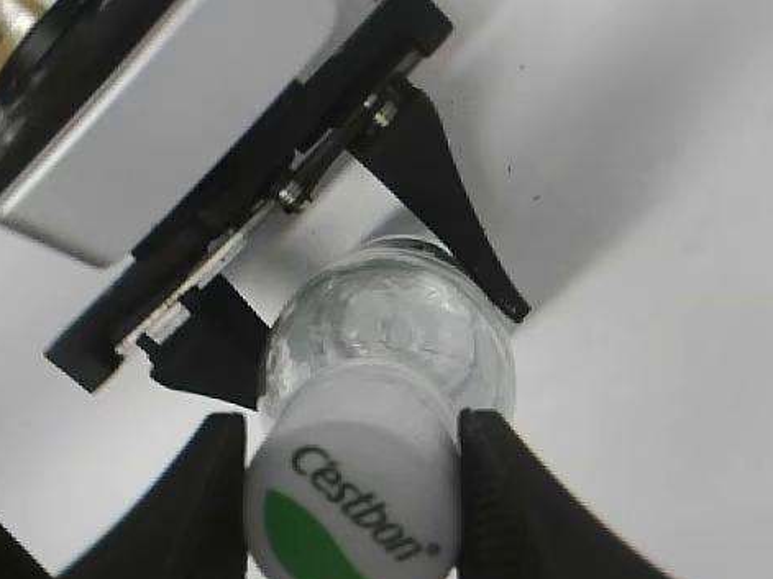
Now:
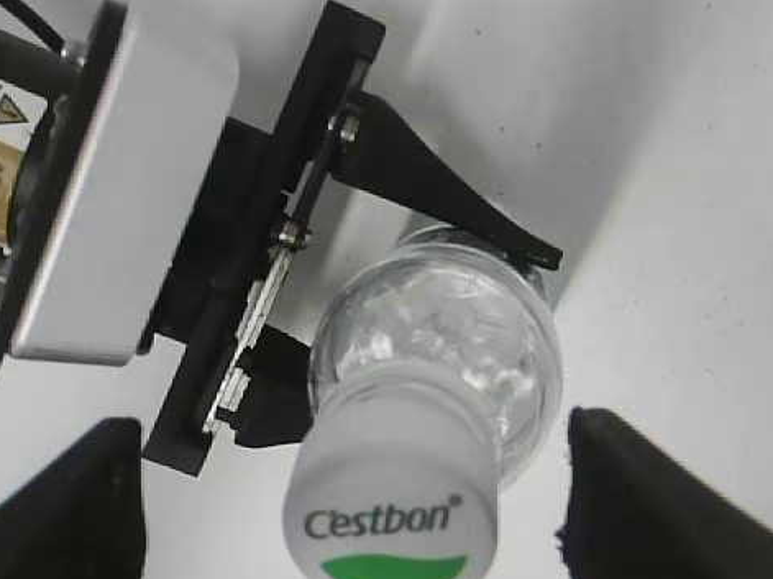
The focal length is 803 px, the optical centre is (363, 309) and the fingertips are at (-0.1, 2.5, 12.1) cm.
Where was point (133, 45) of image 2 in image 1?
out of view
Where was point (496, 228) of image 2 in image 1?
[483, 263]
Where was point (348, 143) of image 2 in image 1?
[378, 127]
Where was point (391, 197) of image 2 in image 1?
[402, 197]
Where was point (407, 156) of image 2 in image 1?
[432, 163]
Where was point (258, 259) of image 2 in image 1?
[246, 207]
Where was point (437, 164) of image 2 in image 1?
[454, 180]
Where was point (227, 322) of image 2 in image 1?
[188, 255]
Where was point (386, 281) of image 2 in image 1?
[373, 275]
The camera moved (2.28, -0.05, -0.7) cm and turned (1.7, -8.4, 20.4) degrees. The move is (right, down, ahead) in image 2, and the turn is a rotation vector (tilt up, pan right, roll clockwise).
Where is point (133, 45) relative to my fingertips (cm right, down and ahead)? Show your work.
Match in image 1: out of view, so can't triangulate
Estimated depth ≈ 14.3 cm
Right of the camera = (x - centre x) × depth / focal length = (133 - 363) × 14.3 / 803 = -4.1 cm
Down from the camera = (y - centre y) × depth / focal length = (45 - 309) × 14.3 / 803 = -4.7 cm
From the fingertips = (right, down, depth) - fingertips = (-4.1, -4.7, 14.3) - (-0.1, 2.5, 12.1) = (-4.0, -7.2, 2.2) cm
If I closed now, would that point be between the fingertips? no
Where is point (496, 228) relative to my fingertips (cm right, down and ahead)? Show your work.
Match in image 1: (483, 263)
Lens distortion: small
Corrected for the turn = (483, 263) rotated by (-1.7, 8.4, -20.4) degrees = (584, 224)
Parallax in x = 584 - 496 = 88 px
Pixels from centre = 584 - 363 = 221 px
Depth = (focal length × move right - pixels from centre × move ahead) / parallax = (803 × 2.28 - 221 × (-0.7)) / 88 = (1830.84 - (-154.7)) / 88 = 1985.54 / 88 = 22.6 cm
Right of the camera = (x - centre x) × depth / focal length = (496 - 363) × 22.6 / 803 = 3.7 cm
Down from the camera = (y - centre y) × depth / focal length = (228 - 309) × 22.6 / 803 = -2.3 cm
From the fingertips = (right, down, depth) - fingertips = (3.7, -2.3, 22.6) - (-0.1, 2.5, 12.1) = (3.8, -4.8, 10.5) cm
If I closed now, would that point be between the fingertips? no
